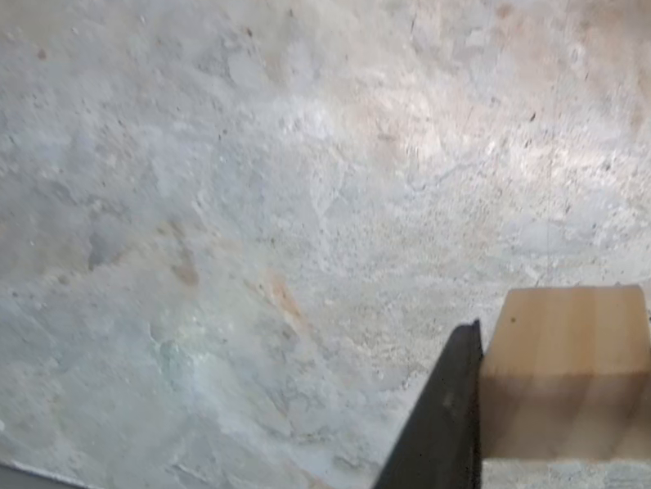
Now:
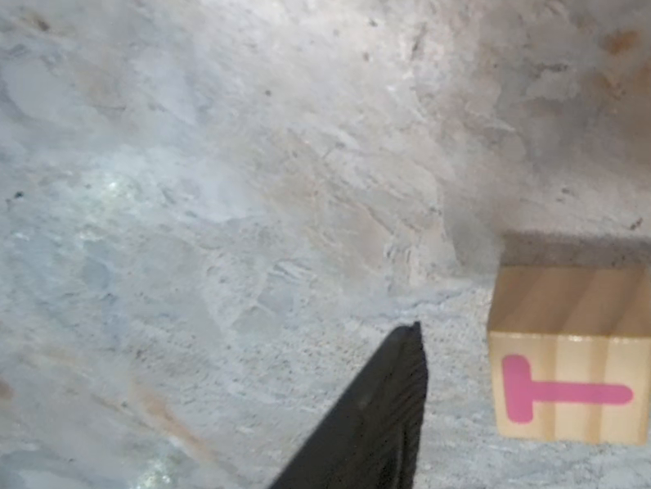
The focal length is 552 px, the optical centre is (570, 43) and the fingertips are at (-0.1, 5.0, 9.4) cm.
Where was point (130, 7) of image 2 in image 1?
[288, 20]
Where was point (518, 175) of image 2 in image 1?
[466, 90]
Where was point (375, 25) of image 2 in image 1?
[393, 16]
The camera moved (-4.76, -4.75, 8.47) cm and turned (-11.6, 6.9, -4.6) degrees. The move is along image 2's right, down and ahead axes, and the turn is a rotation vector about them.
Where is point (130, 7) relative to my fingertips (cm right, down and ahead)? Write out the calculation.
Same point in image 1: (288, 20)
Lens distortion: small
With the camera's turn undone = (288, 20) rotated by (11.6, -6.9, 4.6) degrees = (194, -129)
Disparity in y = -129 - 7 = -136 px
Pixels from centre = -129 - 43 = -172 px
Depth = (focal length * move down - pixels from centre * move ahead) / disparity = (552 * (-4.75) - (-172) * 8.47) / (-136) = (-2622 - (-1456.84)) / (-136) = -1165.16 / (-136) = 8.6 cm
Right of the camera = (x - centre x) * depth / focal length = (130 - 570) * 8.6 / 552 = -6.9 cm
Down from the camera = (y - centre y) * depth / focal length = (7 - 43) * 8.6 / 552 = -0.6 cm
Offset = (right, down, depth) - fingertips = (-6.9, -0.6, 8.6) - (-0.1, 5.0, 9.4) = (-6.8, -5.6, -0.8) cm
Between the fingers? no
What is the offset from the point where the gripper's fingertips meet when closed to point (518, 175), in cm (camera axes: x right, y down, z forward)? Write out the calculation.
Same point in image 1: (466, 90)
Lens distortion: small
With the camera's turn undone = (466, 90) rotated by (11.6, -6.9, 4.6) degrees = (395, -34)
Disparity in y = -34 - 175 = -209 px
Pixels from centre = -34 - 43 = -77 px
Depth = (focal length * move down - pixels from centre * move ahead) / disparity = (552 * (-4.75) - (-77) * 8.47) / (-209) = (-2622 - (-652.19)) / (-209) = -1969.81 / (-209) = 9.4 cm
Right of the camera: about -0.9 cm
Down from the camera: about 2.1 cm
Offset = (right, down, depth) - fingertips = (-0.9, 2.1, 9.4) - (-0.1, 5.0, 9.4) = (-0.8, -2.9, 0.0) cm
Between the fingers? no
